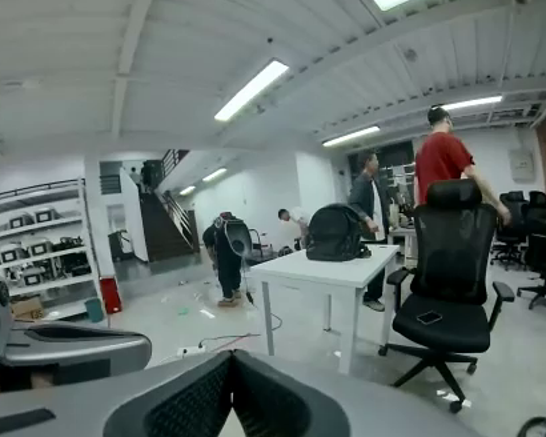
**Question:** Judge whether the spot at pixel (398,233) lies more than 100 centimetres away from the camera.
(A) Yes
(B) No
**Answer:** A

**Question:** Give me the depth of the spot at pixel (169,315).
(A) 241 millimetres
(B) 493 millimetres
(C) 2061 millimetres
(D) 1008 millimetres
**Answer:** C

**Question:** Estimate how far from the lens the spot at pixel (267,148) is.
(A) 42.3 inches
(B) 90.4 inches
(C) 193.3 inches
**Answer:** C

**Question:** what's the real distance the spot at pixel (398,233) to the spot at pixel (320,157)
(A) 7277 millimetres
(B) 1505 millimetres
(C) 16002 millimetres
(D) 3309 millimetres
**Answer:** D

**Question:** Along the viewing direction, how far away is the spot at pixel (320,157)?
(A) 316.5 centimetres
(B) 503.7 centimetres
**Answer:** B

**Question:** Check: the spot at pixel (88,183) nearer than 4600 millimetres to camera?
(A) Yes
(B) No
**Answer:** A

